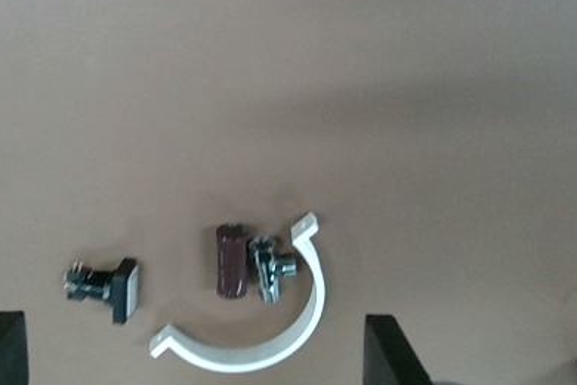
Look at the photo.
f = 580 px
In this camera frame, the fingers aim at the white curved clamp at (212,359) once they move down.
The gripper's remaining advance to be level with the white curved clamp at (212,359) is 36.4 centimetres.
